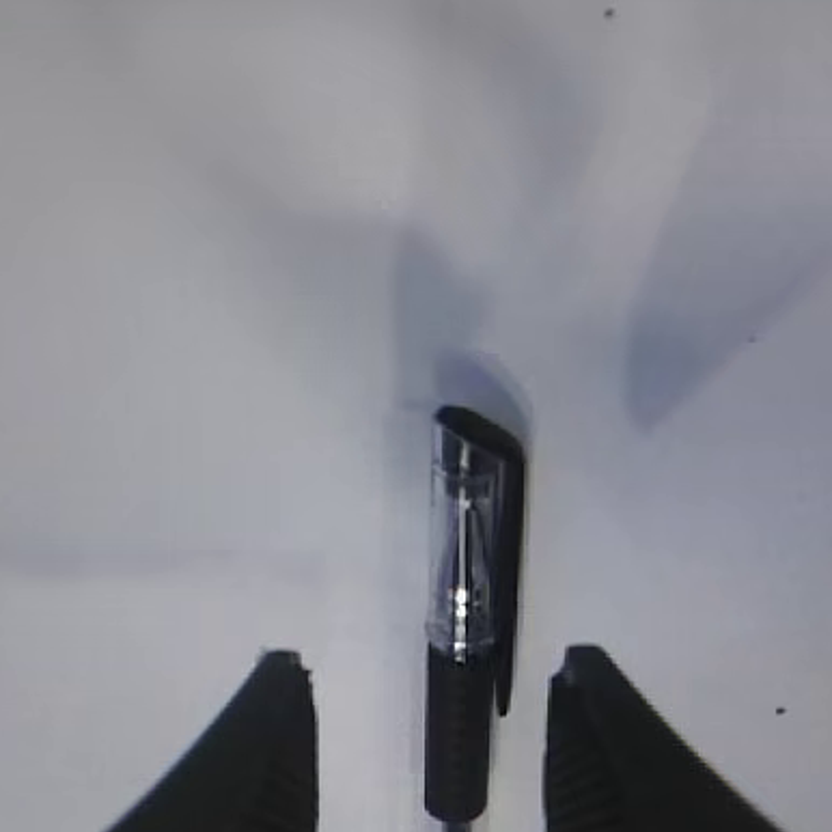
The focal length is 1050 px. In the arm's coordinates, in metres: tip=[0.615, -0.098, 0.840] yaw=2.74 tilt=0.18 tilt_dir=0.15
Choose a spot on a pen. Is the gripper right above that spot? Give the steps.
Pen: pixel (468, 606)
Spot straight below the gripper: (455, 525)
Error right in the picture ~ 0.002 m
Error up in the picture ~ -0.012 m
Picture right, in the arm's axes = (cos(yaw), sin(yaw)) = (cos(2.74), sin(2.74)) = (-0.920, 0.391)
Picture up, in the arm's axes = (-sin(yaw), cos(yaw)) = (-0.391, -0.920)
Move = error right * picture right + error up * picture up = 0.002 * (-0.920, 0.391) + (-0.012) * (-0.391, -0.920) = (0.003, 0.012) m
Target = tip + move = (0.615, -0.098) + (0.003, 0.012) = (0.618, -0.086) m
Distance to move = sqrt(0.003**2 + 0.012**2) = 0.012 m
Lined up (within 0.02 m)? 0.012 < 0.02, so yes
